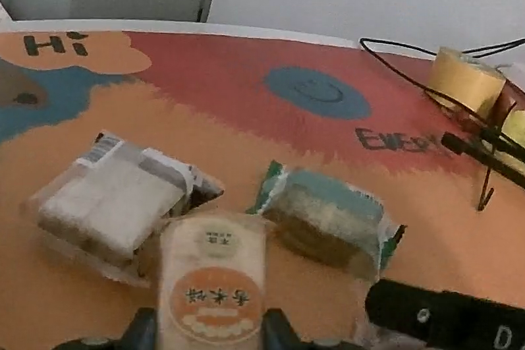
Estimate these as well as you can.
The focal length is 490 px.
(1) What's smaller in real life, the orange round label or the tape roll? Format: JSON
Solution: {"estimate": "orange round label"}
(2) Where is the tape roll relative to the orange round label in the image, left or right? Format: JSON
Solution: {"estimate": "right"}
(3) Considering only the image's vertical axis, to reach the tape roll, which way does the orange round label need to move? Format: JSON
Solution: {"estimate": "up"}
(4) Relative to the camera, is the orange round label closer or farther than the tape roll? Format: JSON
Solution: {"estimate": "closer"}
